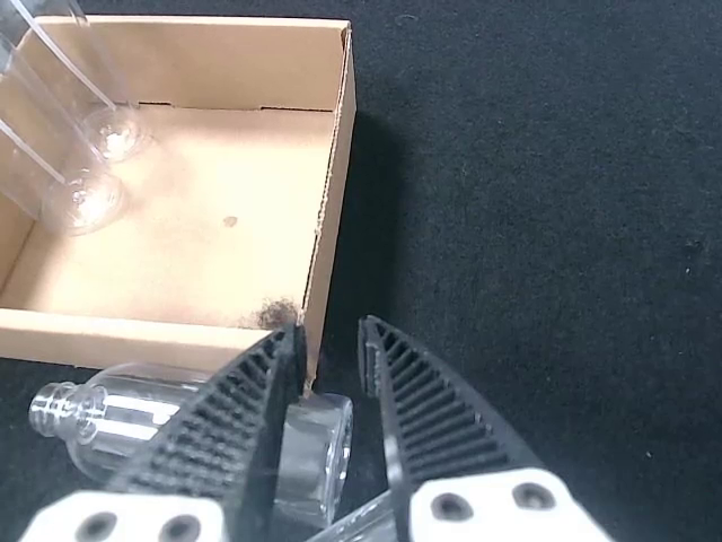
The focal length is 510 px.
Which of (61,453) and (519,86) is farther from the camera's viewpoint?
(519,86)

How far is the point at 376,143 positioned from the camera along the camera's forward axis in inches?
10.08

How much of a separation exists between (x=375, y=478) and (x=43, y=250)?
0.18m

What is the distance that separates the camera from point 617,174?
236mm

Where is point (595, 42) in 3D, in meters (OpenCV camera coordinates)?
(0.128, -0.118, 0.274)

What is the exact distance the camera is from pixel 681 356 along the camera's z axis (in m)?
0.20

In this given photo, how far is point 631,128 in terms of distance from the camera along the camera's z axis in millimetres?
247

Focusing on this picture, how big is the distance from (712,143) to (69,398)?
29.4cm

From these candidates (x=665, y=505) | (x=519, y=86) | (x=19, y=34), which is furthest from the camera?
(x=519, y=86)

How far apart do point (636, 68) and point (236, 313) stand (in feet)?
0.77

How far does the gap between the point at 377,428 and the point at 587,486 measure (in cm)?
7.6

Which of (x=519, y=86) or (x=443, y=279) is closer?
(x=443, y=279)

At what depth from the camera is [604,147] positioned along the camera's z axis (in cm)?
24.4

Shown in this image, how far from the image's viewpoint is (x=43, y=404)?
18.7 cm

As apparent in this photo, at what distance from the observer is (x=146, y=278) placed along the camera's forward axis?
230 millimetres

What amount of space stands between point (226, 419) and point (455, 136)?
0.20m

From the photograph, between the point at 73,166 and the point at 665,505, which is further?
the point at 73,166

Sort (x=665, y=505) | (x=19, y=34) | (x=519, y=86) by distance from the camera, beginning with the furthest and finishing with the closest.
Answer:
(x=519, y=86) → (x=19, y=34) → (x=665, y=505)

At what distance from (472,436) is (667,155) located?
20.4 cm

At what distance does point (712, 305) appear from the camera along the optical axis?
0.673ft

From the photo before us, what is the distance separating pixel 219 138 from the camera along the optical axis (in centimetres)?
26.3

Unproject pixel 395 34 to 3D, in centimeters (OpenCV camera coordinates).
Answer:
(2.3, -12.9, 29.0)

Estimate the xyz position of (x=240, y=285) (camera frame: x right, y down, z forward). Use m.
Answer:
(-0.050, 0.009, 0.224)
